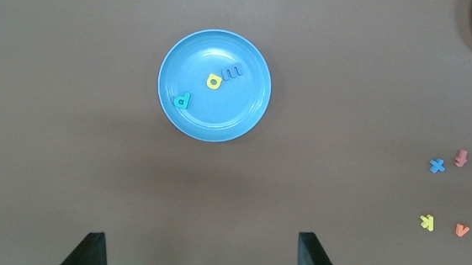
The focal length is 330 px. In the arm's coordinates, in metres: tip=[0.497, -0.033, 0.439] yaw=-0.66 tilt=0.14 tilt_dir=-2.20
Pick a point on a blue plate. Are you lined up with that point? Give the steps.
Blue plate: at (230, 121)
Going straight down, the gripper lands at: (216, 95)
Gap right in the picture ≈ 0.024 m
Gap up in the picture ≈ -0.047 m
Picture right, in the arm's axes = (cos(yaw), sin(yaw)) = (cos(-0.66), sin(-0.66)) = (0.790, -0.613)
Picture up, in the arm's axes = (-sin(yaw), cos(yaw)) = (0.613, 0.790)
Move = gap right · picture right + gap up · picture up = 0.024 · (0.790, -0.613) + (-0.047) · (0.613, 0.790) = (-0.010, -0.052) m
New position = tip + move = (0.497, -0.033) + (-0.010, -0.052) = (0.487, -0.085) m
Length of the move = √((-0.010)² + (-0.052)²) = 0.053 m
Lined up (within 0.02 m)? 0.053 ≥ 0.02, so no
